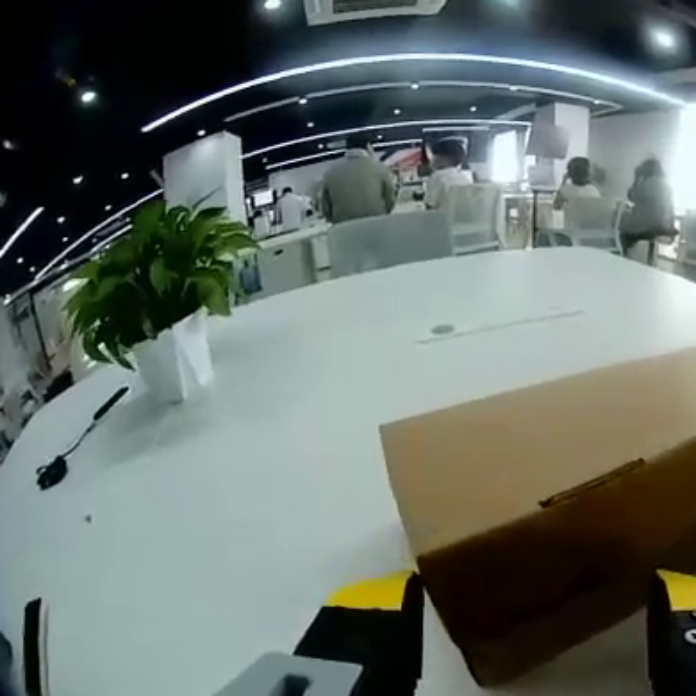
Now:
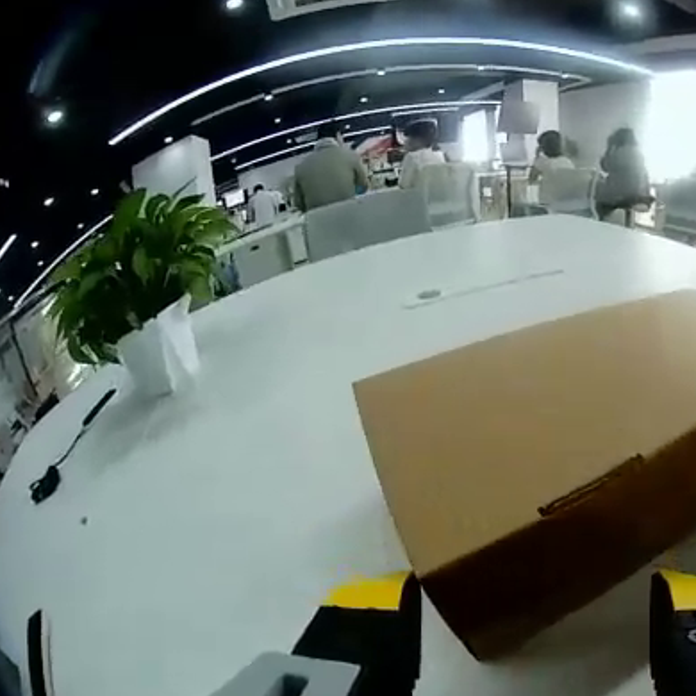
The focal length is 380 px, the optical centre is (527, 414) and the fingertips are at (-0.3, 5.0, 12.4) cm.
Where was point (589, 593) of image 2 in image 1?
[593, 625]
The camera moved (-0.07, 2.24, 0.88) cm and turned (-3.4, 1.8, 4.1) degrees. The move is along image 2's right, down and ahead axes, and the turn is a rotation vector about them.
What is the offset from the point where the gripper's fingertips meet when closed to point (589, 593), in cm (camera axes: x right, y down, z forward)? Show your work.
In image 1: (593, 625)
Lens distortion: too large to triangulate
Estimated depth ≈ 19.2 cm
Right of the camera ≈ 3.5 cm
Down from the camera ≈ 9.9 cm
Offset = (right, down, depth) - fingertips = (3.5, 9.9, 19.2) - (-0.3, 5.0, 12.4) = (3.8, 4.9, 6.8) cm
Between the fingers? no
